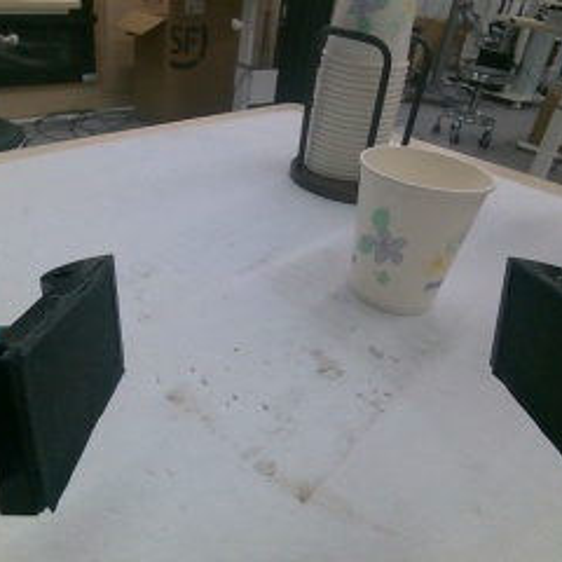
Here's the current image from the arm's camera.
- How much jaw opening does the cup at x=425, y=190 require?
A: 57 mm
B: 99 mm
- A
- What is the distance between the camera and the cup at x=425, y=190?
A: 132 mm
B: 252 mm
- B
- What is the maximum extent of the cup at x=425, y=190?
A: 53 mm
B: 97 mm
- B
